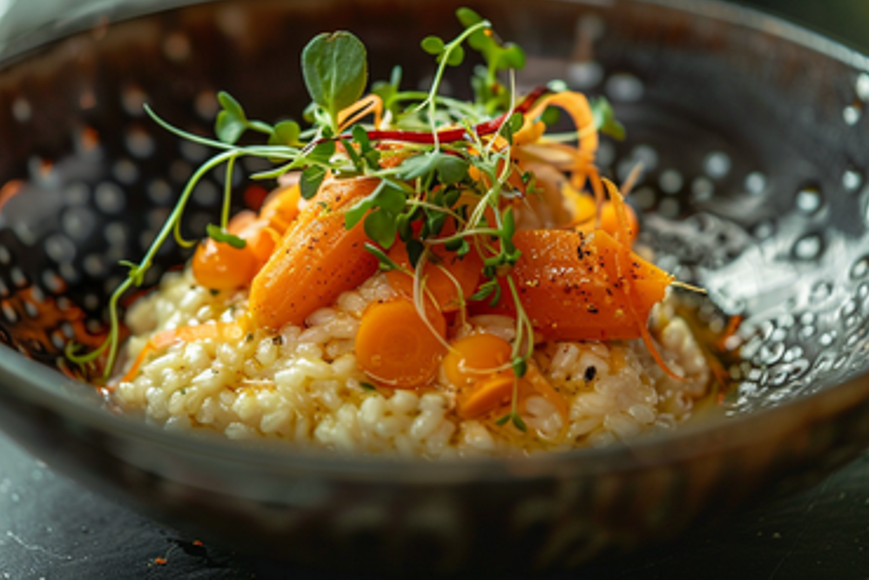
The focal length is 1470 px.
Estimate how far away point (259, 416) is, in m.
0.24
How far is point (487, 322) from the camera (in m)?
0.24
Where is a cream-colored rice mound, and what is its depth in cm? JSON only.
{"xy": [386, 416], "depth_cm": 23.3}
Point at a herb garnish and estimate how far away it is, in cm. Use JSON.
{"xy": [407, 163], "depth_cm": 23.7}
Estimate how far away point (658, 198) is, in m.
0.31
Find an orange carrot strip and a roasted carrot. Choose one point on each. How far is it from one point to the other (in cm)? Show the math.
Orange carrot strip: at (628, 282), depth: about 24.7 cm
Roasted carrot: at (581, 285), depth: about 24.3 cm
Gap across the image: about 0.9 cm
Depth gap = 24.7 - 24.3 = 0.4 cm
Distance = sqrt(gap across the image^2 + depth gap^2) = sqrt(0.9^2 + 0.4^2) = 1.0 cm
